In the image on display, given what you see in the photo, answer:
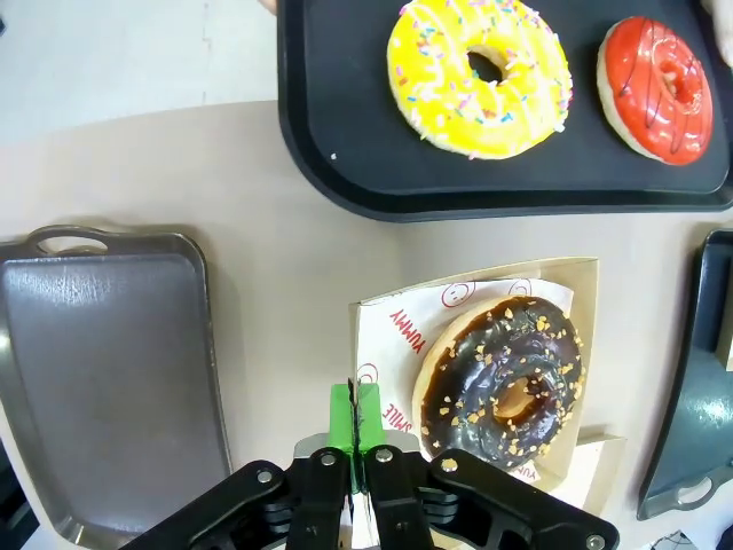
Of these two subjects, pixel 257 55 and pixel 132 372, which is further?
pixel 132 372

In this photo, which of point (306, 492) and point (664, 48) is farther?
point (664, 48)

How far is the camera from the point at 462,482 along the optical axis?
3.53 inches

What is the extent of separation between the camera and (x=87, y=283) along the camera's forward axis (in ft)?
1.072

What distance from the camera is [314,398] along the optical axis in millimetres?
361

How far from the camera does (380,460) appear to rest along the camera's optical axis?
99mm

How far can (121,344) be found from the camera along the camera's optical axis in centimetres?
33.8

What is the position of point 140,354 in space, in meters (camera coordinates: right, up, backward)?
(-0.208, -0.068, -0.341)

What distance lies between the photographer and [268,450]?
37.0 cm

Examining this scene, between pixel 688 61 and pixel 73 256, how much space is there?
58.3 cm

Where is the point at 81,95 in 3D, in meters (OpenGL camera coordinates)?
(-0.271, 0.176, -0.301)

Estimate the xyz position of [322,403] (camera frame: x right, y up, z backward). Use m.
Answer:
(-0.039, -0.111, -0.362)

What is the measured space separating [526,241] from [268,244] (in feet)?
0.724

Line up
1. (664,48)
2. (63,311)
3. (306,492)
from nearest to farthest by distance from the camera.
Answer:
(306,492)
(664,48)
(63,311)

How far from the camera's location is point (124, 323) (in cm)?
33.5

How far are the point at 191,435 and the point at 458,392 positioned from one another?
30.7 centimetres

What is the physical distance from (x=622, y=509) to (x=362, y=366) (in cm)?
51.7

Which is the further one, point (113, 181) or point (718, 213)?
point (718, 213)

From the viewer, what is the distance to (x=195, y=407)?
0.352 meters

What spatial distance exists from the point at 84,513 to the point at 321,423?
356 millimetres

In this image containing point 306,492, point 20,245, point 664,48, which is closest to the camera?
point 306,492

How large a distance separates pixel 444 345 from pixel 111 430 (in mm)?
376

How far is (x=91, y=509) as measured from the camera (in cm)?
37.5
